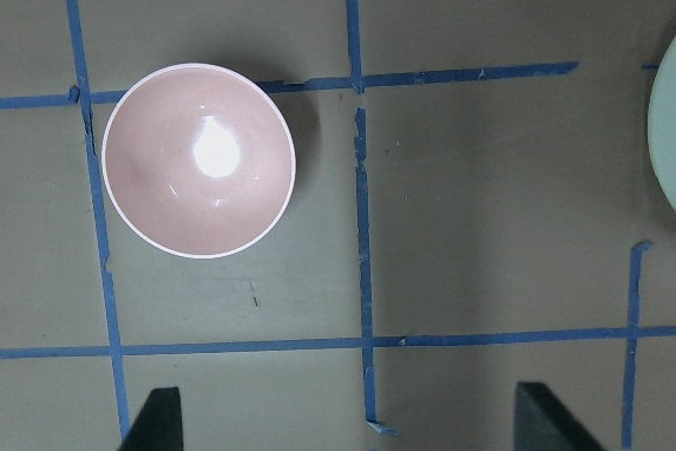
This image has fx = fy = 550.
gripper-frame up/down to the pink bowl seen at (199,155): Up: 0.066 meters
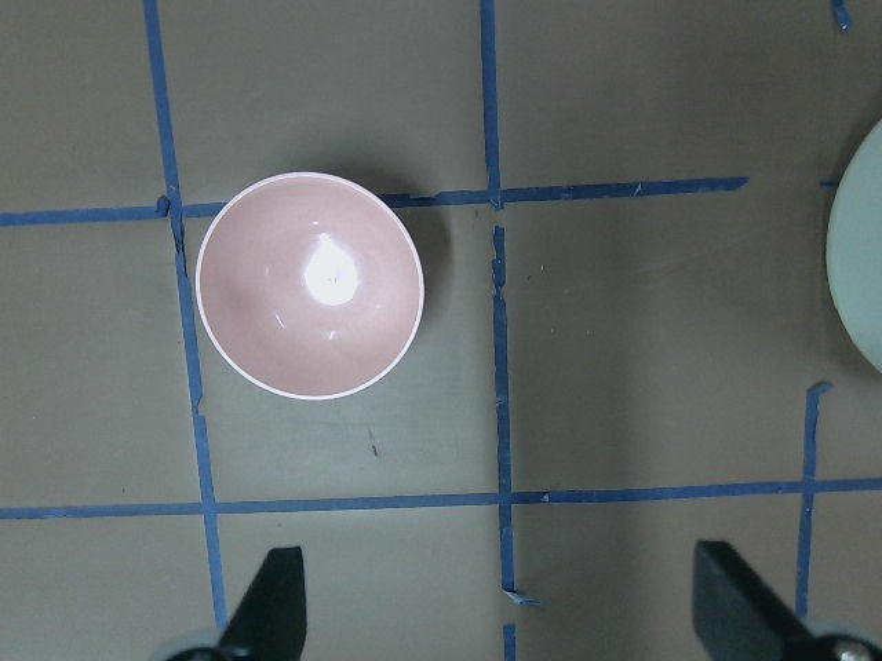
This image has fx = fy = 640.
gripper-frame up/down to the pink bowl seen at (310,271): Up: 0.069 meters
